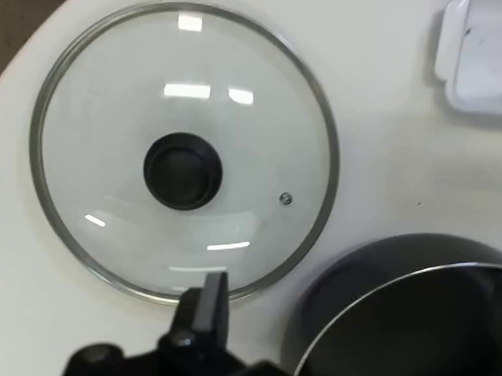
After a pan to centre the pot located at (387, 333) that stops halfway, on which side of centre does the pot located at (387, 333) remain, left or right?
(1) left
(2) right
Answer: 2
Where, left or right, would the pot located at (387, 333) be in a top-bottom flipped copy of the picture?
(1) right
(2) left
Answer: 1
